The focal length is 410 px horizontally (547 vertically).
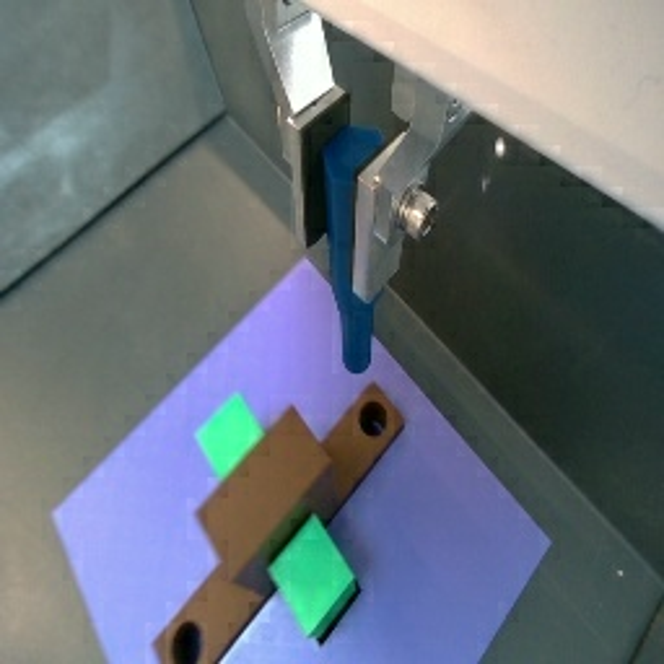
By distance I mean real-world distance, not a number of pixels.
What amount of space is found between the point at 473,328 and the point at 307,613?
20.8 cm

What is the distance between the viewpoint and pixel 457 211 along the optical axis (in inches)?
11.36

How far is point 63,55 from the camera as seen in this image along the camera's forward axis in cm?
42.0

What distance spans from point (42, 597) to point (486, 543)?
0.32m

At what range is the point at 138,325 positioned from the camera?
38.8cm

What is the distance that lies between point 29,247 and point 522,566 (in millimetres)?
492

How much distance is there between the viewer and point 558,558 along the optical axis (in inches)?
11.25

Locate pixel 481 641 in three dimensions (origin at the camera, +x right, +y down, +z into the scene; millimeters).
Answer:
(88, 131, 226)

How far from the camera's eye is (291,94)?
12.5cm

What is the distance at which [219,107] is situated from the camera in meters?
0.49

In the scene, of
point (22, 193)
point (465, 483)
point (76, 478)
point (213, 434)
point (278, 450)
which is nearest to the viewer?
point (278, 450)

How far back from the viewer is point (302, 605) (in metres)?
0.19

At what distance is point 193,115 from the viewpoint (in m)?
0.48

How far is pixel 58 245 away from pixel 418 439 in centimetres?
40.2

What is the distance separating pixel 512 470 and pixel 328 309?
0.17 m

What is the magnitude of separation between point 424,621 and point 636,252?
190mm

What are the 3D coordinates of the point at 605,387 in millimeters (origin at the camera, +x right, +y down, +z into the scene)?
(179, 27, 256)

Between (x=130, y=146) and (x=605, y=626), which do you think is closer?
(x=605, y=626)

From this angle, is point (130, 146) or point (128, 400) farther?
point (130, 146)

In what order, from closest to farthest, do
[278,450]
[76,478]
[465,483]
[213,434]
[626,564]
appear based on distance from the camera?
[278,450] → [213,434] → [465,483] → [626,564] → [76,478]

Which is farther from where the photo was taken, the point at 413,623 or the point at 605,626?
the point at 605,626

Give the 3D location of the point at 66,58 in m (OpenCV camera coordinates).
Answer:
(-0.272, -0.216, 0.421)

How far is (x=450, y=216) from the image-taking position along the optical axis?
296 millimetres
